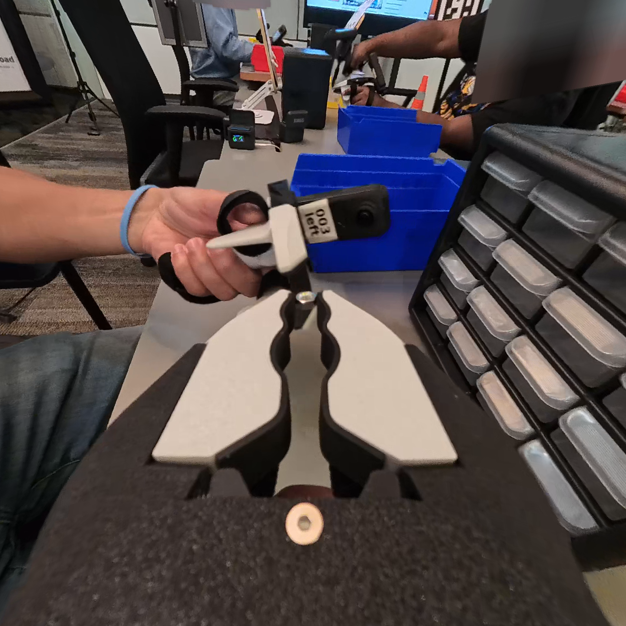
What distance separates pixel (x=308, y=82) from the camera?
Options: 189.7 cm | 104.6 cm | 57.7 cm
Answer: 104.6 cm
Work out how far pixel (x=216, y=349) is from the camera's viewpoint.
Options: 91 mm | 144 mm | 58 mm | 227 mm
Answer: 91 mm
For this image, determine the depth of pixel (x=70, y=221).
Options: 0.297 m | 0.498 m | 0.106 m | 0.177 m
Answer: 0.297 m
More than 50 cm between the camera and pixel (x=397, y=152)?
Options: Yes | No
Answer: Yes
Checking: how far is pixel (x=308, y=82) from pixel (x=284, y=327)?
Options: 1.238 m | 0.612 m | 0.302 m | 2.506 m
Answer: 1.238 m
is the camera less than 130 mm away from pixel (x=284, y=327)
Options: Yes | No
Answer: Yes
